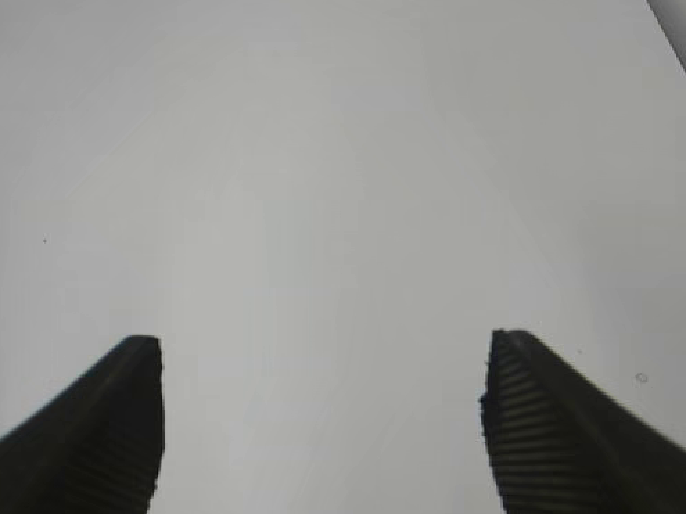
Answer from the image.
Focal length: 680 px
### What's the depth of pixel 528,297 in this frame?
412 millimeters

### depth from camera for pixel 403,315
402 millimeters

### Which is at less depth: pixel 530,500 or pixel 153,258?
pixel 530,500

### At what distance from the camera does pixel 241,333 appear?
390 millimeters

